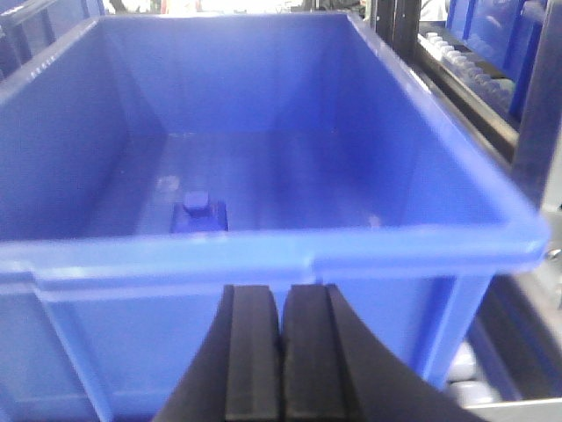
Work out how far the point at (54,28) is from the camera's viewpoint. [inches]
Approx. 28.6 in
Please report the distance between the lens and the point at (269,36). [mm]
Approx. 602 mm
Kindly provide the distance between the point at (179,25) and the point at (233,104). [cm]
Approx. 12.6 cm
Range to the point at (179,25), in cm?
Approx. 58.6 cm
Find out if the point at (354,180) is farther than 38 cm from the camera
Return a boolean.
True
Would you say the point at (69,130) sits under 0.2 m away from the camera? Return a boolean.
False
